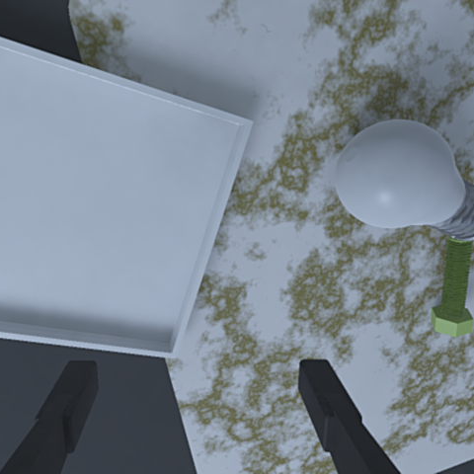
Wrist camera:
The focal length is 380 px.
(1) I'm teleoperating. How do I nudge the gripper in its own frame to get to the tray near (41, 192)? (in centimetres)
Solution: 6.5 left / 5.0 up / 5.5 forward
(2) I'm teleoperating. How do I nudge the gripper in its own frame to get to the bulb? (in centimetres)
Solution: 8.2 right / 5.5 up / 4.4 forward
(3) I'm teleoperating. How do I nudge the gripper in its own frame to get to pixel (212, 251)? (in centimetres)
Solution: 0.8 right / 1.8 up / 7.8 forward
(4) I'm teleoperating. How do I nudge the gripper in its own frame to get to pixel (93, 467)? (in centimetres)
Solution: 6.0 left / 11.1 down / 7.8 forward
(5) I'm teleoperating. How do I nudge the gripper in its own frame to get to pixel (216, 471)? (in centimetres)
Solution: 1.2 right / 13.2 down / 9.6 forward
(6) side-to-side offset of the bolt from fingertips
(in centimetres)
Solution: 14.6 right
